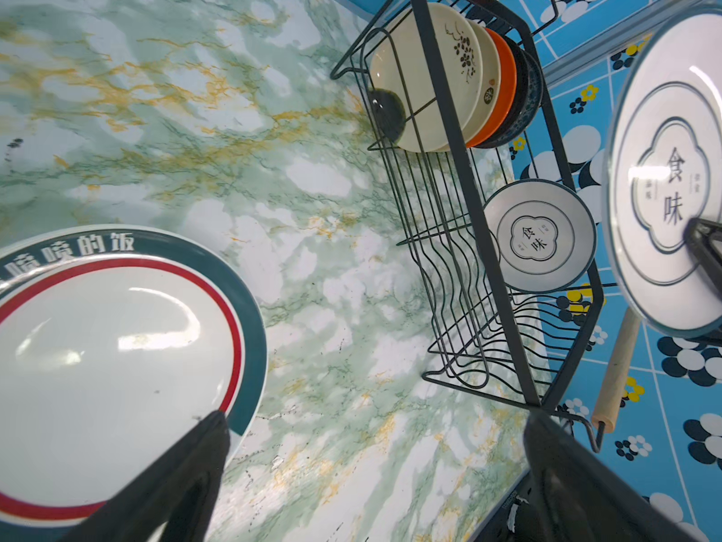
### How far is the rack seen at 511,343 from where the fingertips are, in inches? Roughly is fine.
I'd put it at 9 inches.

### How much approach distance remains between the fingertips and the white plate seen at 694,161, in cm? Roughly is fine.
Approx. 13 centimeters.

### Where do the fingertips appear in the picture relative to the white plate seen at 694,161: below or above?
In the picture, the fingertips are below the white plate seen at 694,161.

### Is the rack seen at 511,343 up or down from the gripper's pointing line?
The gripper should go down.

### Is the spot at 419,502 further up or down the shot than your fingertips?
In the shot, the spot at 419,502 appears further down.

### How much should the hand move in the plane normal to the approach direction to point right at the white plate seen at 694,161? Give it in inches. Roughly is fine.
Shift 8 inches right and 2 inches up.

